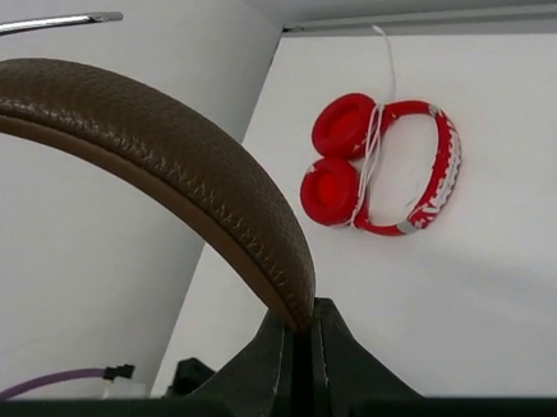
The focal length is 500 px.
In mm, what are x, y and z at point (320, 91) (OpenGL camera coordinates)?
(62, 173, -749)

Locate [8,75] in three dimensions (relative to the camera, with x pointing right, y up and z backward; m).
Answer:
(-0.051, 0.025, -0.099)

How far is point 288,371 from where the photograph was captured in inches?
3.44

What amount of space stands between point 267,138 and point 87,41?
306 mm

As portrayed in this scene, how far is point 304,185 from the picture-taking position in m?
0.646

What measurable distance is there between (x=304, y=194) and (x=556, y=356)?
339mm

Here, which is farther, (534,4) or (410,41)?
(410,41)

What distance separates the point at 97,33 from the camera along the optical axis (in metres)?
0.793

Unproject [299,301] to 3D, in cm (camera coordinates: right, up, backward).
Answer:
(0.5, -2.1, -11.1)

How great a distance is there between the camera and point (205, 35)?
2.954 ft

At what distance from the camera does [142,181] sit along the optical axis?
0.324 ft

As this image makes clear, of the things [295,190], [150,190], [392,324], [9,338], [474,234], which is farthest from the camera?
[9,338]

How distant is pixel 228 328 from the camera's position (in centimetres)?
74.5

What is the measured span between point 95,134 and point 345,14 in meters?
0.768

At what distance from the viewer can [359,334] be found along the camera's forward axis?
22.92 inches

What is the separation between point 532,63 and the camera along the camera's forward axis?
0.524m

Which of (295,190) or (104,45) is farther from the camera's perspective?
(104,45)

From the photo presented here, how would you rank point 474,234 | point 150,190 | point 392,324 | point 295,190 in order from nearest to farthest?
point 150,190 → point 474,234 → point 392,324 → point 295,190

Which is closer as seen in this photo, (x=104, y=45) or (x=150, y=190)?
(x=150, y=190)

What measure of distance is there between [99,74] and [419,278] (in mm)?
493

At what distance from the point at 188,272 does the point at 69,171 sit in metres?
0.290

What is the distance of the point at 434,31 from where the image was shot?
0.635m

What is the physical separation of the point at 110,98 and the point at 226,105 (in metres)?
0.874
